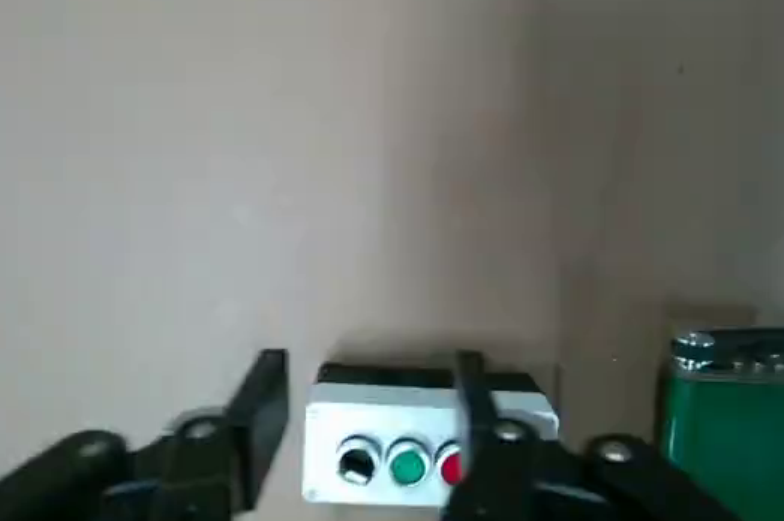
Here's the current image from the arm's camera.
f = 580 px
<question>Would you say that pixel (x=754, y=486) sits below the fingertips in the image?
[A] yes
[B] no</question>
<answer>A</answer>
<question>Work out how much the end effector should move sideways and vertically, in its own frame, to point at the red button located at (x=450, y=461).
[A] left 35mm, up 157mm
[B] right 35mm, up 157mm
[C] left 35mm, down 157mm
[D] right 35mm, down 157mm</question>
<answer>D</answer>
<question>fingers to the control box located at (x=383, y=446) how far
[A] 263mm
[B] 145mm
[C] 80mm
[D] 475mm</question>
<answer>A</answer>
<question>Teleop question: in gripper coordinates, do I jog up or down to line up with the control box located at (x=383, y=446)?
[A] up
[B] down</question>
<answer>B</answer>
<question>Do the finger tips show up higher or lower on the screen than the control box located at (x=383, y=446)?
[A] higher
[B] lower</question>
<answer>A</answer>
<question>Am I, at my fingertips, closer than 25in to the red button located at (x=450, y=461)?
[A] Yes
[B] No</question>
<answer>A</answer>
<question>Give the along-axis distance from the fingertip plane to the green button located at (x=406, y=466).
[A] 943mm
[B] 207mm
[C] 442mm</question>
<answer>B</answer>
